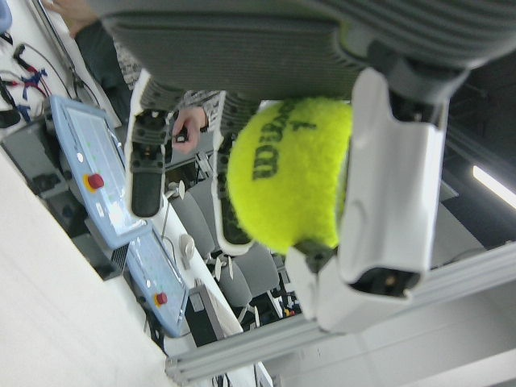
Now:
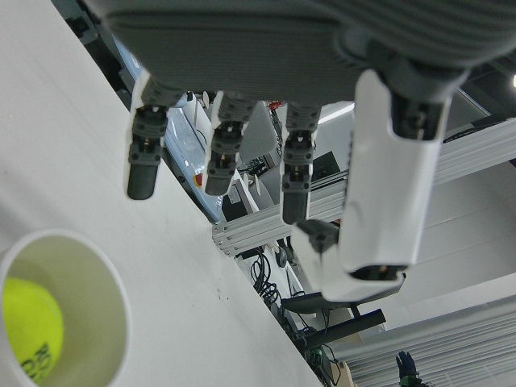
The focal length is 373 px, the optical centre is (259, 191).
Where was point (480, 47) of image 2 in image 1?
on the gripper
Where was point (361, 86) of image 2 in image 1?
on the gripper
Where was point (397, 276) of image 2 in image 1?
on the gripper
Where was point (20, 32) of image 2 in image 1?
out of view
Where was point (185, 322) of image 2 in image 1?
out of view
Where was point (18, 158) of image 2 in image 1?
out of view
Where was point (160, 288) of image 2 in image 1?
out of view
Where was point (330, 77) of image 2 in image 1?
on the gripper
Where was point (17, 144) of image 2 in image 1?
out of view
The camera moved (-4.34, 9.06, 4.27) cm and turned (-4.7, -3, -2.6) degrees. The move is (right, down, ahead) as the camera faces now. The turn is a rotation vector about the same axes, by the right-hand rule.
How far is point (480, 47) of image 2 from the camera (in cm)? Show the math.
In image 1: it moves with the camera, so can't triangulate
Estimated depth ~ 6.1 cm
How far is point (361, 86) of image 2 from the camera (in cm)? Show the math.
In image 1: it moves with the camera, so can't triangulate
Estimated depth ~ 8.0 cm
